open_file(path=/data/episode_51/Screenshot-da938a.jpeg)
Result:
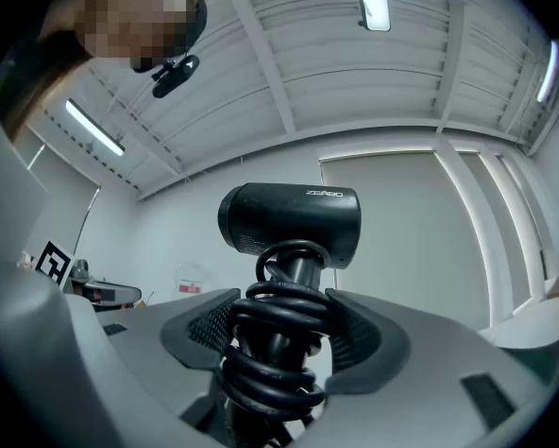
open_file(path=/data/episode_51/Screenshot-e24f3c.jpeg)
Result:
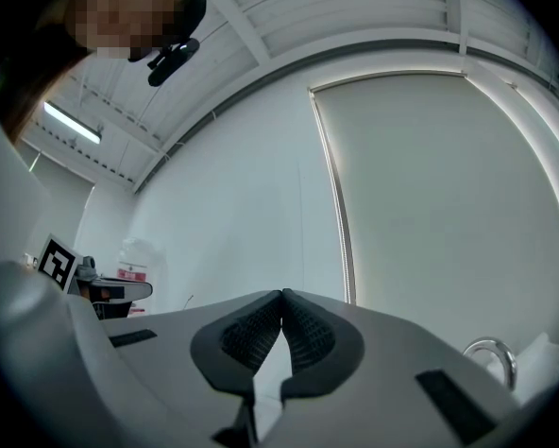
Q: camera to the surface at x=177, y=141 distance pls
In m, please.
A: 1.68
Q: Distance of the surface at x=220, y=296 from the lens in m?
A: 0.48
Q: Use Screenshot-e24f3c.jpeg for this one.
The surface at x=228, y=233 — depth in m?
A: 0.56
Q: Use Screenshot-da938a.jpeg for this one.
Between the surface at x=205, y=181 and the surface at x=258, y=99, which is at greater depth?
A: surface at x=205, y=181
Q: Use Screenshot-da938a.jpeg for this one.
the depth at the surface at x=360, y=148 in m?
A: 1.61
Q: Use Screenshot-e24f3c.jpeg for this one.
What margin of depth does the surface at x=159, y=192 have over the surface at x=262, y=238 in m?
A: 0.99
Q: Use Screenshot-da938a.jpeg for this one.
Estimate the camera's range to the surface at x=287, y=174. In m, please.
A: 1.65
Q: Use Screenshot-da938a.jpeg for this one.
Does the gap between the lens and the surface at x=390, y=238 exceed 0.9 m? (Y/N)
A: Y
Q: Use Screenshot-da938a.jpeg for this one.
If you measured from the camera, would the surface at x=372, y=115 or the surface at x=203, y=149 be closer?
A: surface at x=372, y=115
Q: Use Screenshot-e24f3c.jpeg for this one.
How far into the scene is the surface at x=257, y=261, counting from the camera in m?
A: 0.45
